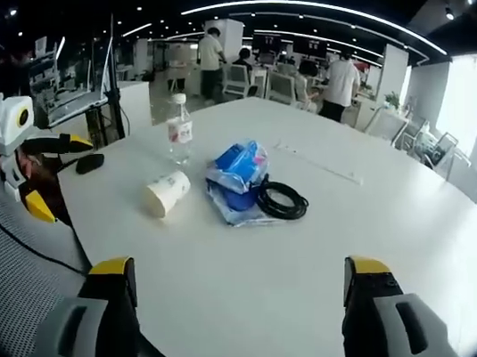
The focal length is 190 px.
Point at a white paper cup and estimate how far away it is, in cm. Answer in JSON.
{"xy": [167, 191], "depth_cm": 30.8}
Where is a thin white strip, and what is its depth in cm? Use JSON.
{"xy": [321, 165], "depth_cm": 52.8}
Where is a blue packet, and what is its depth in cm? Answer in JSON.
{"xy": [238, 166], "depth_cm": 39.1}
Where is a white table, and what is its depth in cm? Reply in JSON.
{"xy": [308, 289], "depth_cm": 23.3}
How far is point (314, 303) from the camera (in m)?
0.21
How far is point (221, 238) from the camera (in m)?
0.30
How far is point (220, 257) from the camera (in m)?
0.27
